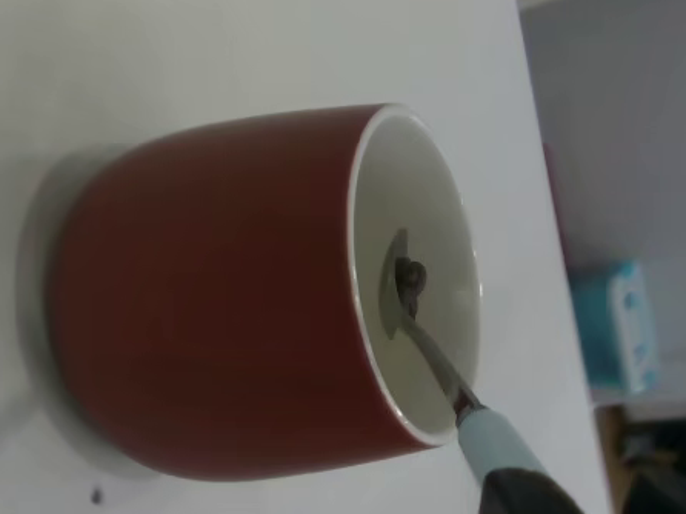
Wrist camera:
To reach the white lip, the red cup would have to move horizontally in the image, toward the right.
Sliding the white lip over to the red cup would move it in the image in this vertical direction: down.
